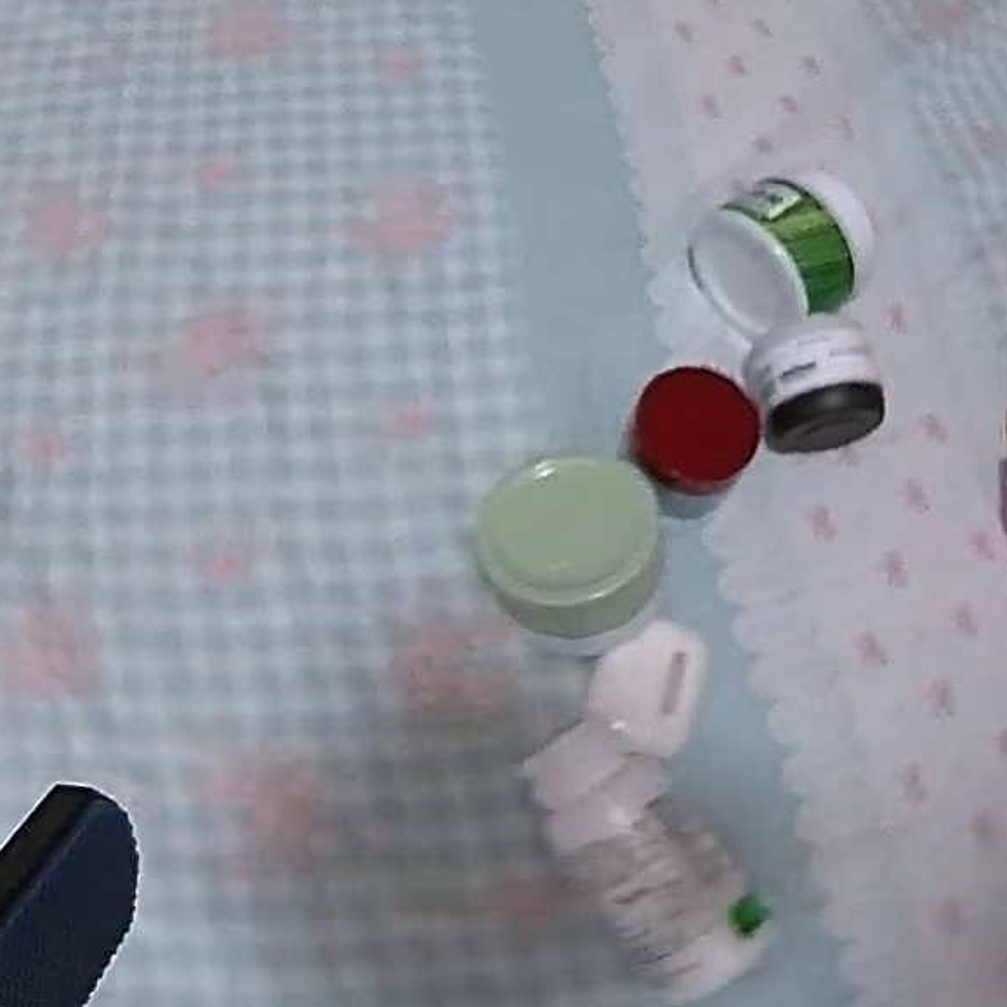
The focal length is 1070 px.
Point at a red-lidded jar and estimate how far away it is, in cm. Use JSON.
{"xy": [698, 426], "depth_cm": 42.4}
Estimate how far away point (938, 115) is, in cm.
56.7
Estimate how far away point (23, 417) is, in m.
0.40
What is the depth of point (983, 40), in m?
0.60
